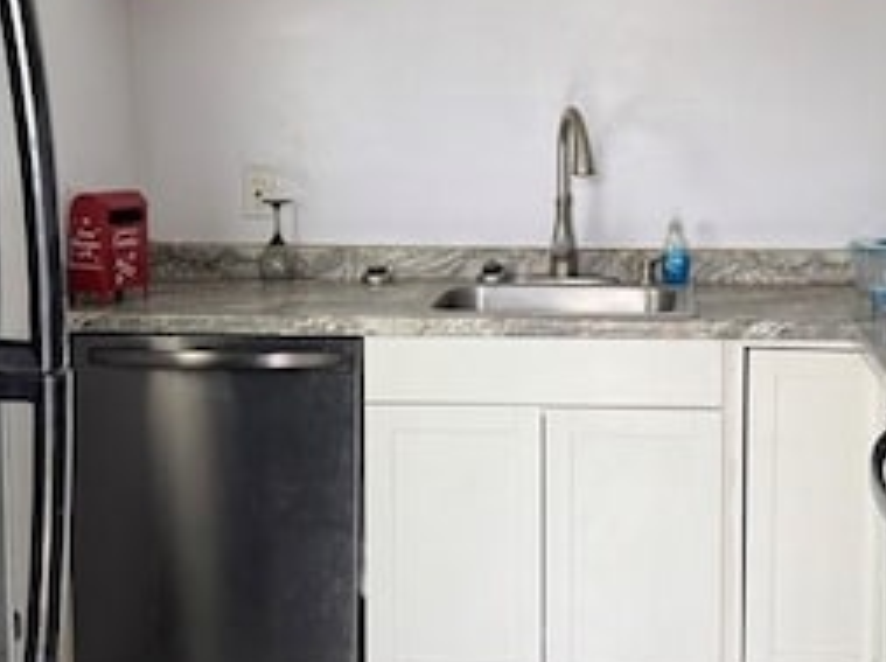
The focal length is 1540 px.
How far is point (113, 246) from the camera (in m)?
3.10
